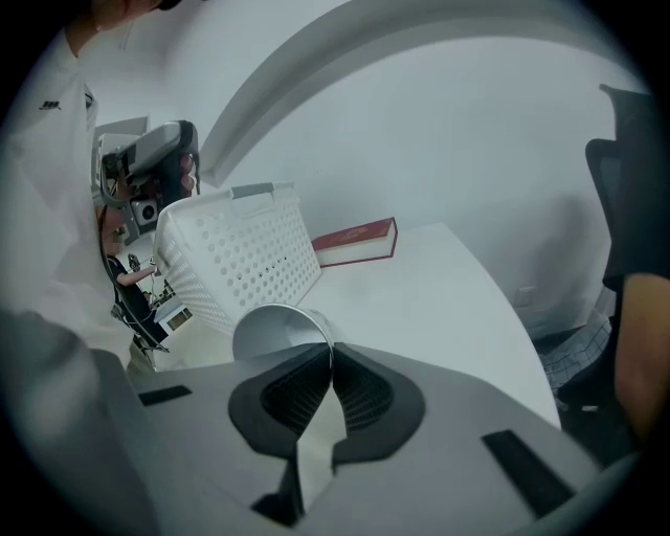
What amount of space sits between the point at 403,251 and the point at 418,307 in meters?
0.185

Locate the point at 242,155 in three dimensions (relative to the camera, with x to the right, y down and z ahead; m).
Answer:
(-0.498, -0.590, 0.683)

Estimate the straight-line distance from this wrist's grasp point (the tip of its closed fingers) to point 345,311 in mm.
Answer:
129

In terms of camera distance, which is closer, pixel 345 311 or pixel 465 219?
pixel 345 311

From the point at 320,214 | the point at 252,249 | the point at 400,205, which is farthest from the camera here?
the point at 320,214

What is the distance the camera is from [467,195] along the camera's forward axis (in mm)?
387

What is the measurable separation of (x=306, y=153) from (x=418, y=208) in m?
0.478

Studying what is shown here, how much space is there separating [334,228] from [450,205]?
44.6cm

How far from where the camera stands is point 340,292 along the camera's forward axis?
28.6 cm

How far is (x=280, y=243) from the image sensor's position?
0.871 feet

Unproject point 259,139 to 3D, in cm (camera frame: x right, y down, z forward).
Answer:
(-36.4, -60.2, 60.3)

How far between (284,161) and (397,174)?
1.577 ft

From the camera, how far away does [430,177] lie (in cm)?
41.8

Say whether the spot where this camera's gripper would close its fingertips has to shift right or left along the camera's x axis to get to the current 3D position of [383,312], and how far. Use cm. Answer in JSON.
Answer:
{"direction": "right", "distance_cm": 7.3}

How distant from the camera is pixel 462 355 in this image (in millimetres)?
111

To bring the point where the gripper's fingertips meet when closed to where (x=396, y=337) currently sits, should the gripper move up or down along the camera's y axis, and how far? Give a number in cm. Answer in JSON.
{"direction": "down", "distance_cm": 2.8}

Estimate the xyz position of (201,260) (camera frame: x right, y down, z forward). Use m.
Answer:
(-0.153, -0.005, 0.151)

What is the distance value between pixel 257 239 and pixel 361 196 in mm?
445

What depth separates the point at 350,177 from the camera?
0.533m

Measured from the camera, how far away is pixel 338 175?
547 mm

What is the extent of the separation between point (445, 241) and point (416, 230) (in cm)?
13.5

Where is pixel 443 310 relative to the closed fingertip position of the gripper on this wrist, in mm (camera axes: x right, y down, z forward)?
(138, 2, 60)

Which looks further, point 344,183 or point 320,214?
point 320,214

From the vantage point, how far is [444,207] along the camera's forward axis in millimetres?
443

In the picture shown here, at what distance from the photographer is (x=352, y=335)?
187 mm

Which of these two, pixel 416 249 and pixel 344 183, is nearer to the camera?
pixel 416 249

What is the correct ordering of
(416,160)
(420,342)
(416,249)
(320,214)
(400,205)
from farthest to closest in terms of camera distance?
(320,214) → (400,205) → (416,160) → (416,249) → (420,342)
